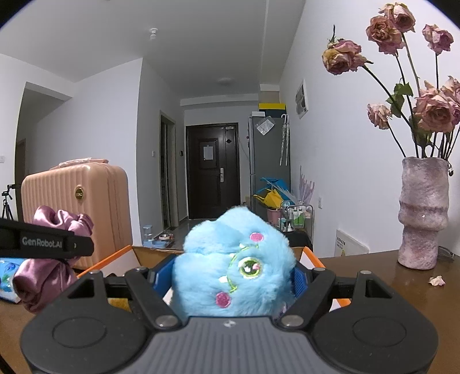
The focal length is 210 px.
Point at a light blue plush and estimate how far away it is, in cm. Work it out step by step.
Pixel: (210, 246)
Edges: (173, 264), (295, 260)
Size in pixels = √((295 − 173)² + (264 − 260)²) = 122 px
Physical size ≈ 7.0 cm
Depth = focal length × physical size / size in pixels = 210 × 7.0 / 122 = 12.0 cm
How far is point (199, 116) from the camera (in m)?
4.42
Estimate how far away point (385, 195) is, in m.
0.76
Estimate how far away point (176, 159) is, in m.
4.02
